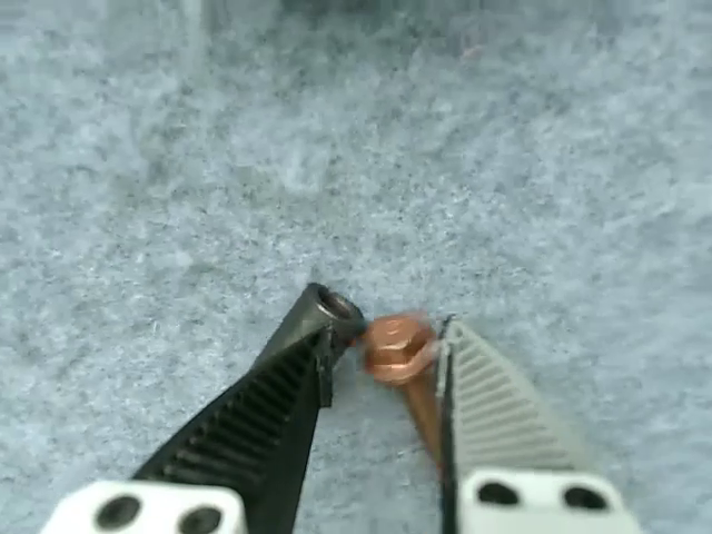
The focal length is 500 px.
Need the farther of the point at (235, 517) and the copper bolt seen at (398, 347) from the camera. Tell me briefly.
Farther: the copper bolt seen at (398, 347)
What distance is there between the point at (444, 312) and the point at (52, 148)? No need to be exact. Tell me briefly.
0.09 metres or so.
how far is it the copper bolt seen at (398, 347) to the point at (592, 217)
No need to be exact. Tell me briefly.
Around 0.05 metres.
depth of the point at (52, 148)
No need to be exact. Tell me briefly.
Roughly 0.10 metres.
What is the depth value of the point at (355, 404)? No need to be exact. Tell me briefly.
It's about 0.13 metres away.
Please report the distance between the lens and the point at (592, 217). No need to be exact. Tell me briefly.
0.10 metres from the camera.
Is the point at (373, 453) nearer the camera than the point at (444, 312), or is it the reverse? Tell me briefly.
The point at (444, 312), by the look of it.
